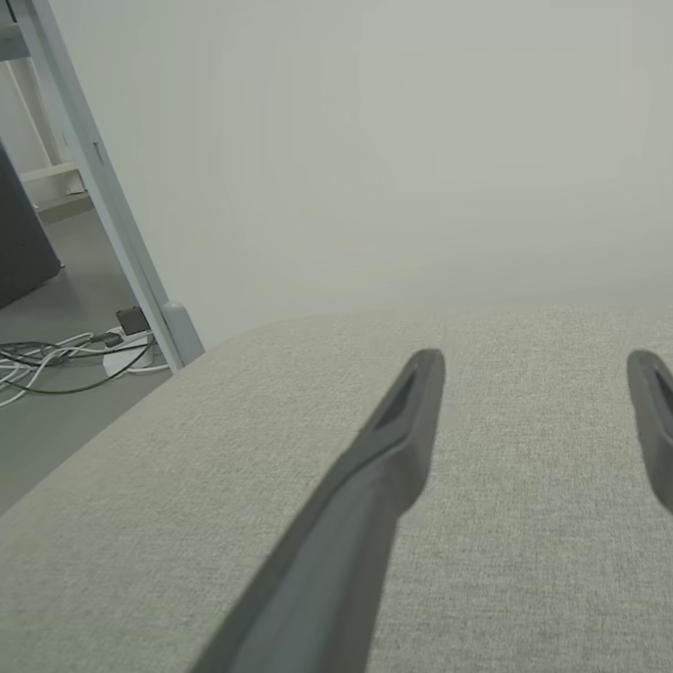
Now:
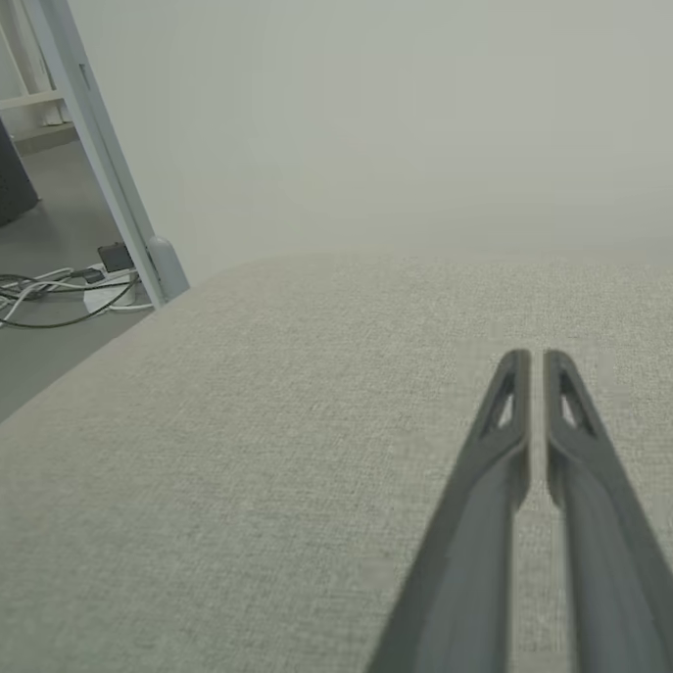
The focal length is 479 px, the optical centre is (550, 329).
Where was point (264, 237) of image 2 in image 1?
[274, 296]
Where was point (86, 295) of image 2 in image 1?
[105, 359]
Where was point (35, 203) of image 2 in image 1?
[58, 270]
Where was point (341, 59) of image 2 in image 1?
[340, 124]
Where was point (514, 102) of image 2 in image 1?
[508, 154]
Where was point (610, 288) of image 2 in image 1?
[606, 337]
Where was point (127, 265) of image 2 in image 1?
[144, 328]
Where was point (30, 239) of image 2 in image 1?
[53, 306]
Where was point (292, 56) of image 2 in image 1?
[293, 124]
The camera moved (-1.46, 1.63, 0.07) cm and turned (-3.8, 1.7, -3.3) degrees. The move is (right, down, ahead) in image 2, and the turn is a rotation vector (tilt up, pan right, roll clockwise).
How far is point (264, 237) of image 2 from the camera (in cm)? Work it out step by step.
Match in image 1: (274, 296)
Lens distortion: small
Corrected for the turn = (274, 296) rotated by (3.8, -1.7, 3.3) degrees = (256, 246)
Parallax in y = 246 - 237 = 9 px, too small to triangulate
Depth by eye: about 80.6 cm
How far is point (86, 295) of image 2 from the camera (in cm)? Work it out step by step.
Match in image 1: (105, 359)
Lens distortion: too large to triangulate
Depth by eye: about 111.8 cm
